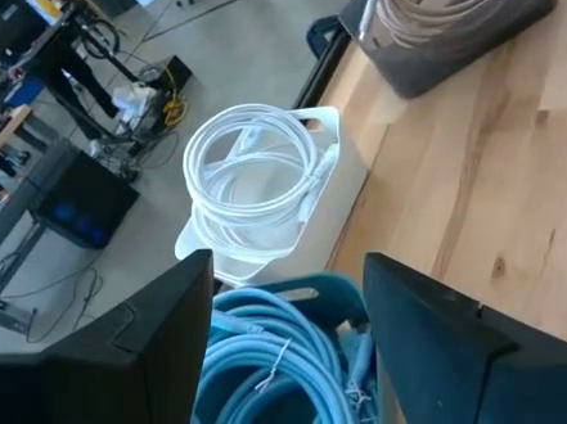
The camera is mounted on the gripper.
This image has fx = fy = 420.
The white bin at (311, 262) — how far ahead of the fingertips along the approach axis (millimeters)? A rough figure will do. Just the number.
253

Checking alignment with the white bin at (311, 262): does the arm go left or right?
right

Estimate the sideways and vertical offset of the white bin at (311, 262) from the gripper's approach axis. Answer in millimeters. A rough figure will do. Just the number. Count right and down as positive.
47, 137

